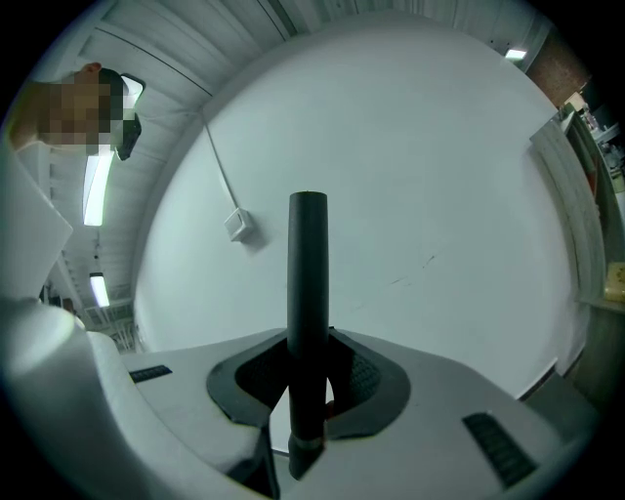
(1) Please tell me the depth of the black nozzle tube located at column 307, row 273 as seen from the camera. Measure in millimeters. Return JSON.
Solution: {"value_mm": 87}
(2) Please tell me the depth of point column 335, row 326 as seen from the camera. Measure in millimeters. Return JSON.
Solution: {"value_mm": 393}
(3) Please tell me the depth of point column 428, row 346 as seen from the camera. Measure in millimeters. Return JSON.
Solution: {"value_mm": 304}
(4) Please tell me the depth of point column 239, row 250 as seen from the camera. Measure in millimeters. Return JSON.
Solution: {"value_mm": 510}
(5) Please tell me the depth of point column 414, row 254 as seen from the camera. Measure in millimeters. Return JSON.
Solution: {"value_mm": 325}
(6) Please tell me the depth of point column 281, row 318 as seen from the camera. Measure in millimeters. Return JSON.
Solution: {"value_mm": 452}
